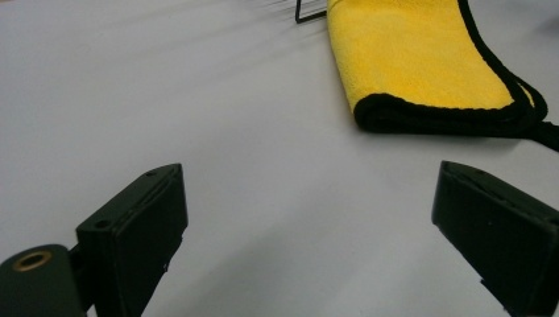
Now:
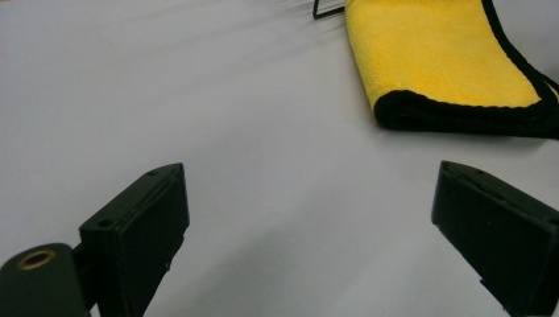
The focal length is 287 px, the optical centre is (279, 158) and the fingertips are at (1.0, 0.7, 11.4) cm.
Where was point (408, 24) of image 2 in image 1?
[387, 28]
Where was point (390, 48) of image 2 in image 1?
[370, 52]
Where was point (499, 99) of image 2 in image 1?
[474, 101]
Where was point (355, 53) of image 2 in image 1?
[336, 57]
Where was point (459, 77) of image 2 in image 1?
[437, 80]
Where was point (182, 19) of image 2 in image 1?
[167, 22]
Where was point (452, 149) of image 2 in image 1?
[431, 151]
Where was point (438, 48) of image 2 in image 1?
[417, 51]
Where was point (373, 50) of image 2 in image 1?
[354, 54]
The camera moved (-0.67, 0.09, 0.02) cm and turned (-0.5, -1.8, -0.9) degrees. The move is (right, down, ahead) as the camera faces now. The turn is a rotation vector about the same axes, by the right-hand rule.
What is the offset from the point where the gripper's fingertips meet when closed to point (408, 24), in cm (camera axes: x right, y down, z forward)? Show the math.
Same point in image 1: (387, 28)
Lens distortion: small
Without the rotation = (387, 28) rotated by (0.5, 1.8, 0.9) degrees = (400, 25)
Disparity in x = 400 - 408 = -8 px, too small to triangulate
Estimated depth ≈ 25.9 cm
Right of the camera = (x - centre x) · depth / focal length = (408 - 279) · 25.9 / 287 = 11.6 cm
Down from the camera = (y - centre y) · depth / focal length = (24 - 158) · 25.9 / 287 = -12.1 cm
From the fingertips = (right, down, depth) - fingertips = (11.6, -12.1, 25.9) - (1.0, 0.7, 11.4) = (10.6, -12.8, 14.5) cm
Is that point where the fingertips would close? no
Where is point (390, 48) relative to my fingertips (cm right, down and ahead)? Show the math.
Same point in image 1: (370, 52)
Lens distortion: small
Without the rotation = (370, 52) rotated by (0.5, 1.8, 0.9) degrees = (382, 50)
Disparity in x = 382 - 390 = -8 px, too small to triangulate
Estimated depth ≈ 22.9 cm
Right of the camera = (x - centre x) · depth / focal length = (390 - 279) · 22.9 / 287 = 8.9 cm
Down from the camera = (y - centre y) · depth / focal length = (48 - 158) · 22.9 / 287 = -8.8 cm
From the fingertips = (right, down, depth) - fingertips = (8.9, -8.8, 22.9) - (1.0, 0.7, 11.4) = (7.9, -9.5, 11.5) cm
Is that point where the fingertips would close? no
